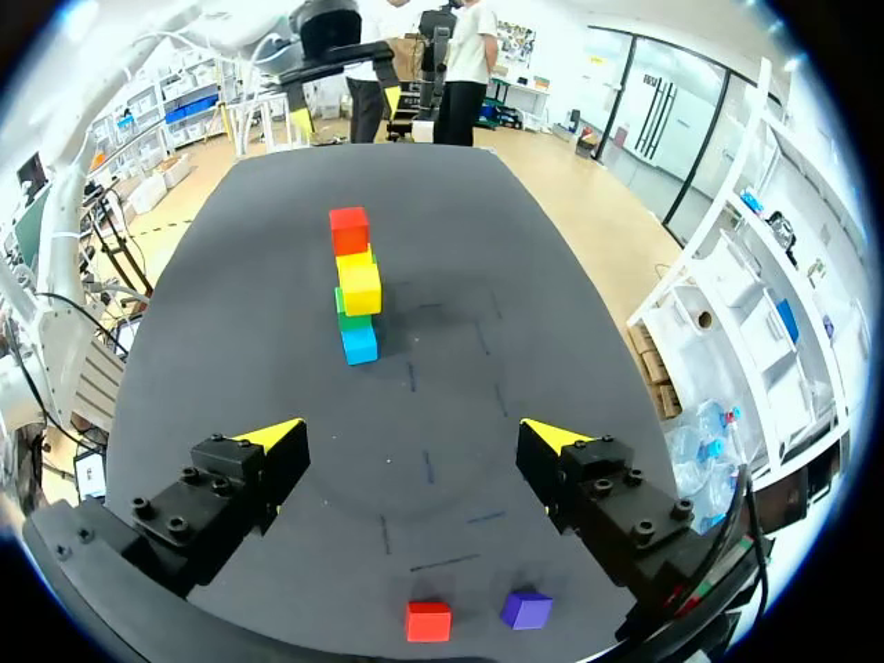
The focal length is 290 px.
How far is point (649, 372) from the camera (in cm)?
111.8
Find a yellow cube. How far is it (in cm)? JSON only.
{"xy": [361, 282], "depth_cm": 22.8}
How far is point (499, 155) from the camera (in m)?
2.384
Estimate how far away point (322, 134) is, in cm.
252.4
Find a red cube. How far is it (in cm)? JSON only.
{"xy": [348, 224], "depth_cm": 22.7}
